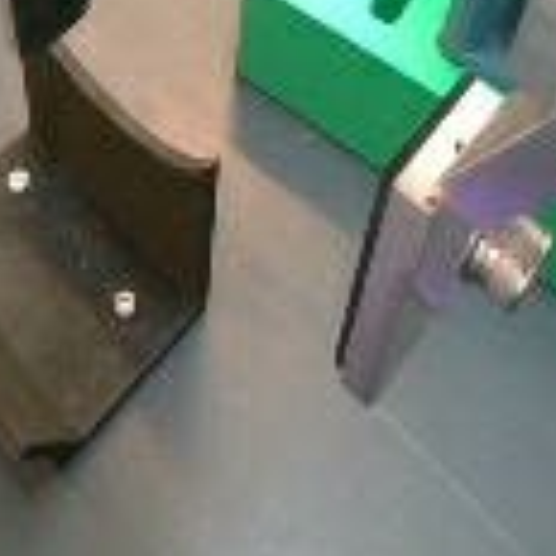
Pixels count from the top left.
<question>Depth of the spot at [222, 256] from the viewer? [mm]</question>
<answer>358 millimeters</answer>
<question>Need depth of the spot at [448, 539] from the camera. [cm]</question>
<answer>31.1 centimeters</answer>
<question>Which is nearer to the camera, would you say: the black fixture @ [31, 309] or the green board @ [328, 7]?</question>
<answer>the black fixture</answer>
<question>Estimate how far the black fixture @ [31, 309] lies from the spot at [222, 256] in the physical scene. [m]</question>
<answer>0.092 meters</answer>
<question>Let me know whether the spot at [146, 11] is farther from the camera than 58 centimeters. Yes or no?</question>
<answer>no</answer>
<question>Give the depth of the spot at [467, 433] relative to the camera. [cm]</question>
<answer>33.4 centimeters</answer>
